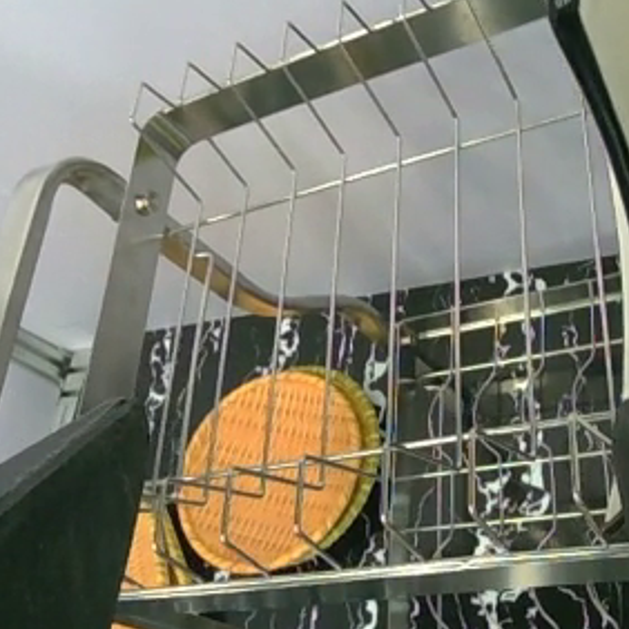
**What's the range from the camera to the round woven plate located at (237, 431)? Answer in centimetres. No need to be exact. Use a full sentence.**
The round woven plate located at (237, 431) sits 78 centimetres from the camera.

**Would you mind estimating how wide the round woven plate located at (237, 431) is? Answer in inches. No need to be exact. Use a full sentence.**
The estimated width of the round woven plate located at (237, 431) is 7 inches.

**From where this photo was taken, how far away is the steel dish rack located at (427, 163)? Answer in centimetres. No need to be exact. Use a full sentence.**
The distance from the camera to the steel dish rack located at (427, 163) is 63 centimetres.

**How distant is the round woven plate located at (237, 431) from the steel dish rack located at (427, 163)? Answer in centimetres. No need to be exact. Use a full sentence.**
In the real scene, the steel dish rack located at (427, 163) and the round woven plate located at (237, 431) are separated by 31 centimetres, point to point.

